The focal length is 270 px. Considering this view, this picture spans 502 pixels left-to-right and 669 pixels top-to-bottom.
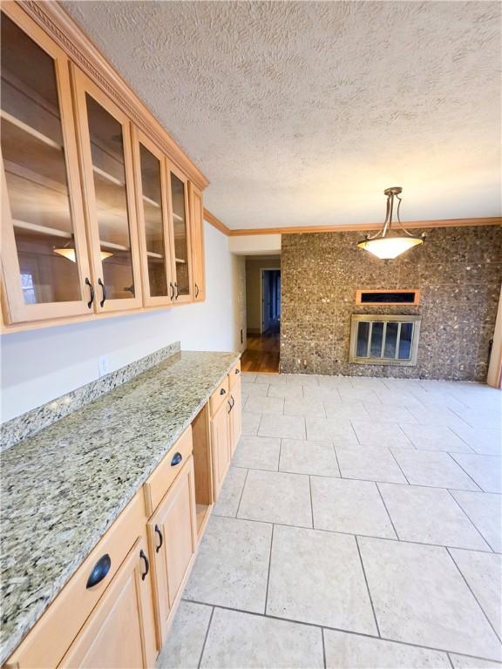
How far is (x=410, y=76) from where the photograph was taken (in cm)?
118

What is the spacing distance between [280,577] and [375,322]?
3.64m

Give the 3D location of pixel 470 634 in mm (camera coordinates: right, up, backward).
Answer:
(970, -1328, -1205)

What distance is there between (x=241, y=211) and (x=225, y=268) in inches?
44.0

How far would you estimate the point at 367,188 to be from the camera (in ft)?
8.40

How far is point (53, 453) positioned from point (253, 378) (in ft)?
11.5

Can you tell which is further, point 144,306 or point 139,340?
point 139,340

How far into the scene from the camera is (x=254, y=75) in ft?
3.81

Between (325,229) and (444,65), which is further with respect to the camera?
(325,229)

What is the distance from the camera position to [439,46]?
3.42 feet

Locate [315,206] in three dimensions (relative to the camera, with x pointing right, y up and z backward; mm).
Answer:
(740, 1465, -3105)

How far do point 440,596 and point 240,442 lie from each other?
170 cm

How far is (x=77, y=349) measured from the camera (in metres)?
1.40

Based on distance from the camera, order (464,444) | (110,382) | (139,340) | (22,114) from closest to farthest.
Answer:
(22,114) < (110,382) < (139,340) < (464,444)

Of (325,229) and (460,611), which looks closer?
(460,611)

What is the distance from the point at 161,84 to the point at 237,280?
3916mm

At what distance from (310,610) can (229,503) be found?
78cm

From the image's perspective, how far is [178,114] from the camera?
1.43m

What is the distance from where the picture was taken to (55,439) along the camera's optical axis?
1103mm

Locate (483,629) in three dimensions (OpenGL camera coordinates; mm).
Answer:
(1044, -1326, -1225)

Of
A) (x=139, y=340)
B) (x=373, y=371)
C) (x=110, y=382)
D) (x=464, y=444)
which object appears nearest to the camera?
(x=110, y=382)

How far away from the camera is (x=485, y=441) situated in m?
2.66

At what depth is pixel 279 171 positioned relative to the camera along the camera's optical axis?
7.00 ft
